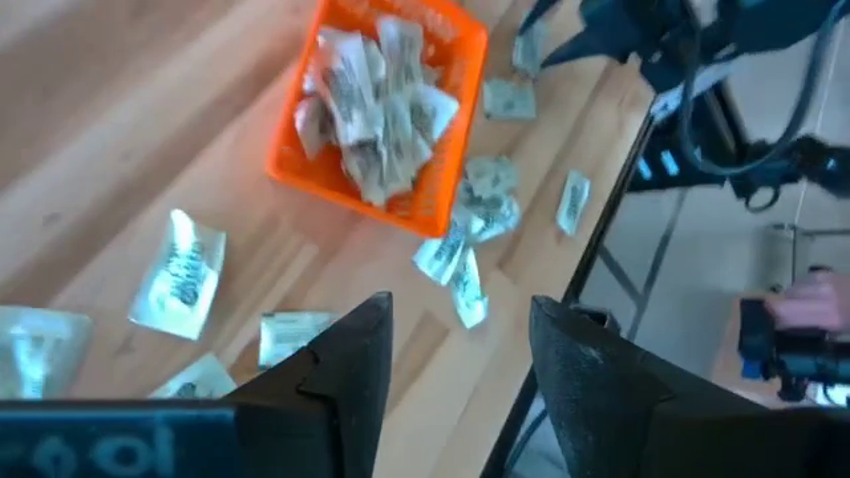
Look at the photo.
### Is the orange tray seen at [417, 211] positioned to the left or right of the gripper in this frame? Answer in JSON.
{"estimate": "left"}

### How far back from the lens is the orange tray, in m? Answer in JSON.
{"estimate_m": 0.288}

